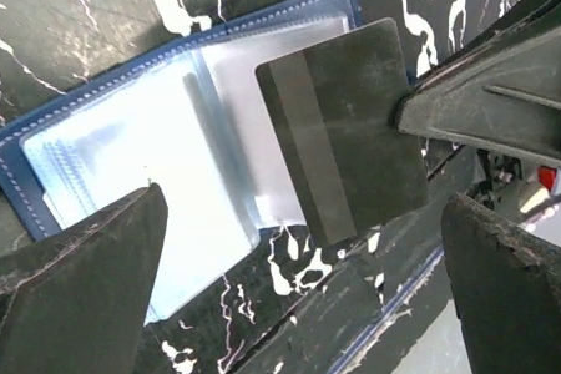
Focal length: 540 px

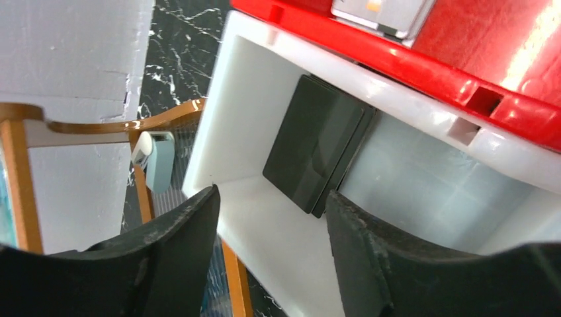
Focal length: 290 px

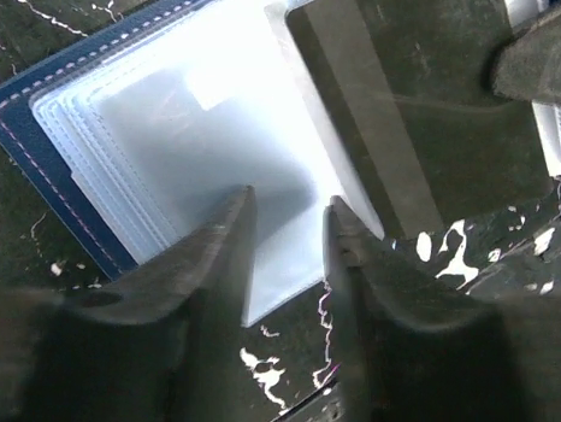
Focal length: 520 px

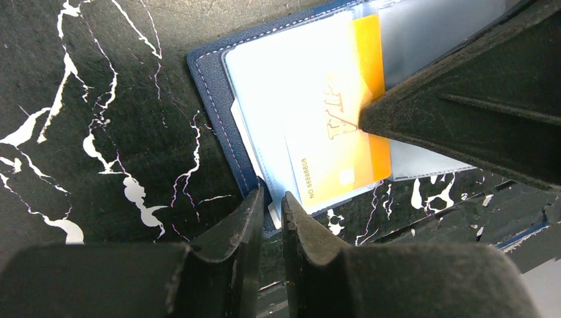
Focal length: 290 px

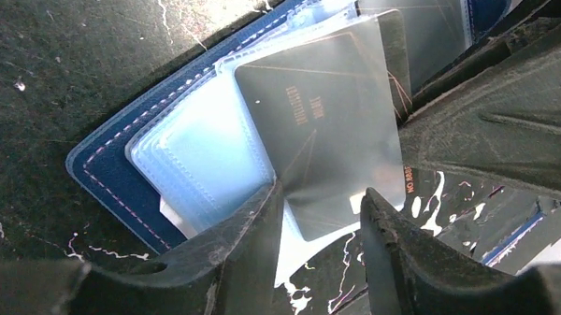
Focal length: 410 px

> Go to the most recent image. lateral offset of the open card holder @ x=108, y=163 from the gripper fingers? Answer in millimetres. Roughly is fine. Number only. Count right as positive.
-57
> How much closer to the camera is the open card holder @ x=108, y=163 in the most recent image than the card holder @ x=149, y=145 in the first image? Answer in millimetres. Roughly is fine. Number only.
94
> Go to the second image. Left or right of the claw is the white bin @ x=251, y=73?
left
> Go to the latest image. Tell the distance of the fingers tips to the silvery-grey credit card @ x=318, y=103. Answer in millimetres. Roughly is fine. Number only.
36
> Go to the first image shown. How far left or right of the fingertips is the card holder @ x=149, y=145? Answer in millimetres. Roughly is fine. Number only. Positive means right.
-57
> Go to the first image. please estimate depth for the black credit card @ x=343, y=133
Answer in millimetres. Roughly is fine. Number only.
204
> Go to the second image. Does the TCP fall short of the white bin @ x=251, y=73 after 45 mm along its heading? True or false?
true
